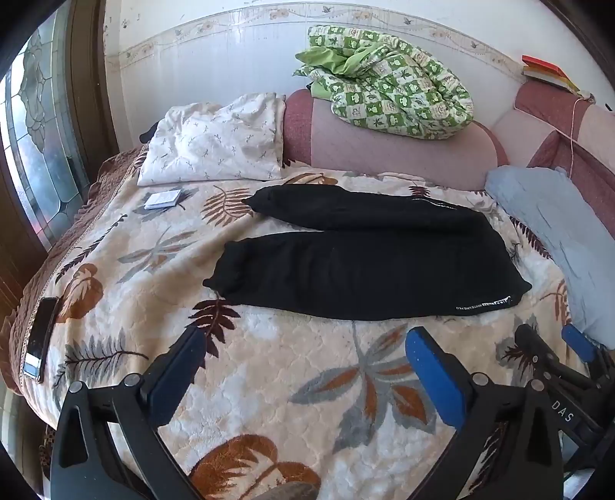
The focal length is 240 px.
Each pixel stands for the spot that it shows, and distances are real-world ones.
The distance separating the spot at (125,249) and the spot at (499,295) is roughly 663 mm.
Of the spot at (481,149) and the spot at (499,295), the one farther from the camera is the spot at (481,149).
Between the spot at (396,285) and the spot at (457,156), the one closer to the camera is the spot at (396,285).
The vector from the spot at (456,205) to the spot at (217,200) has a length of 552 mm.
The range from the camera to the spot at (217,200) is 469 mm.
The camera sees the spot at (125,249) at a depth of 347 mm.
The z-distance from the camera to the spot at (456,205) is 477 mm.
The real-world distance between the spot at (481,149) and the spot at (457,156) is approximately 118 mm.
